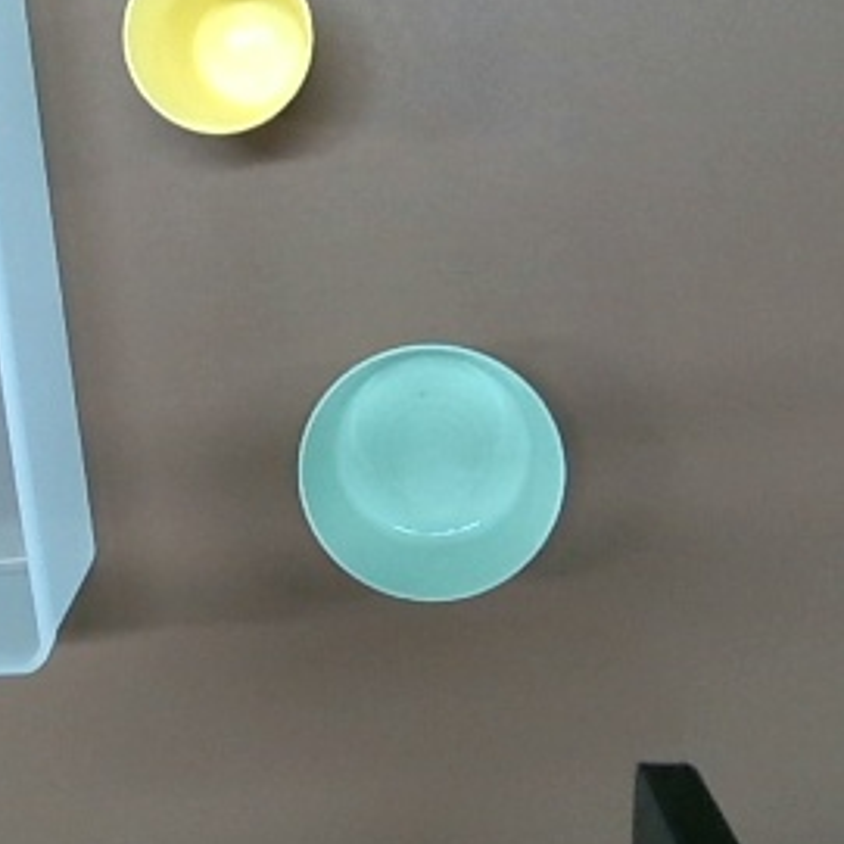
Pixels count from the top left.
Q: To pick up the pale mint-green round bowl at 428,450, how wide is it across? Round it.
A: About 12 cm.
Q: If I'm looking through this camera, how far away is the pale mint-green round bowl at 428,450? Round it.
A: About 59 cm.
